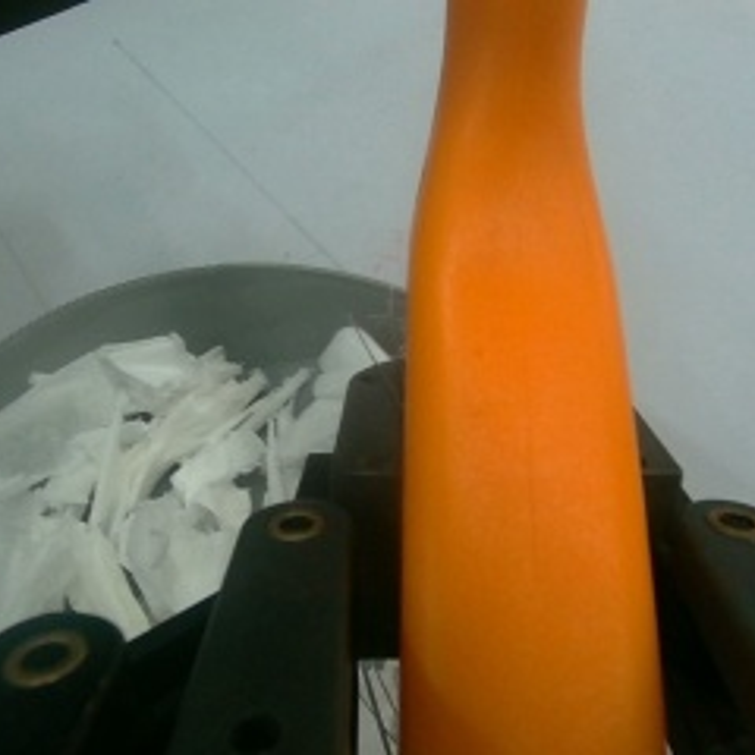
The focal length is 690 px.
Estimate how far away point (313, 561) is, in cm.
6.8
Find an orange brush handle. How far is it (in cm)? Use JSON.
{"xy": [530, 618], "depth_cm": 6.6}
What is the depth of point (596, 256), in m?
0.08
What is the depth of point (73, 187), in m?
0.28
